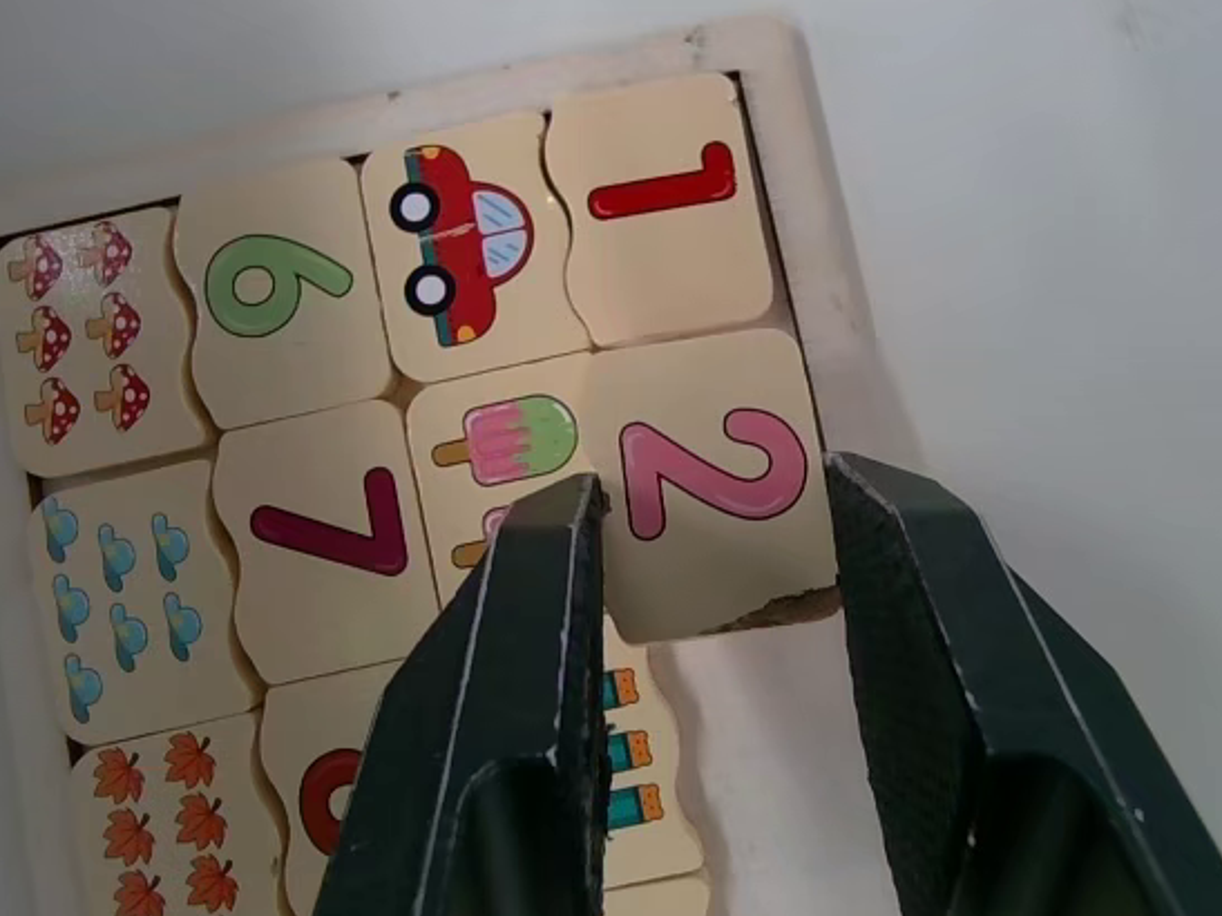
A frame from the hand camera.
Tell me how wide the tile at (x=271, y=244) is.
2.6 cm
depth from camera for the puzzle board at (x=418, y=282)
12.1 cm
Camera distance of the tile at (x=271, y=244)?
12.3 cm
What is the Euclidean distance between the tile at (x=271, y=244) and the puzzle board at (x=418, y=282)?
2.2 cm
